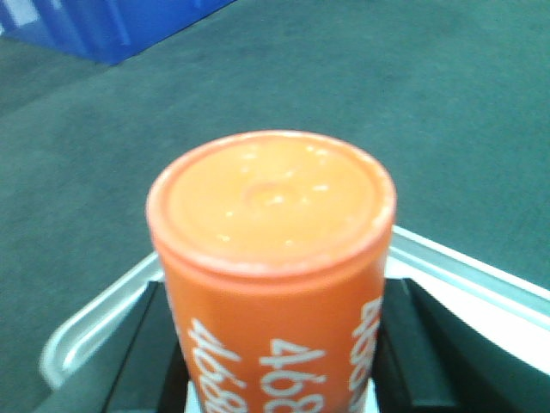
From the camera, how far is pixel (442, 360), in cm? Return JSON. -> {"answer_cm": 7.7}
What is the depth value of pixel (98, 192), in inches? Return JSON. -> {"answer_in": 10.7}
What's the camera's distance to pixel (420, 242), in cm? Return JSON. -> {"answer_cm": 19.1}
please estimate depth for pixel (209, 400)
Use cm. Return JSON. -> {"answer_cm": 8.1}
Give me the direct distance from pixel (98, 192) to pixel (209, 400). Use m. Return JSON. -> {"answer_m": 0.220}
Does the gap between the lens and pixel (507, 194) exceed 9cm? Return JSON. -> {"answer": true}
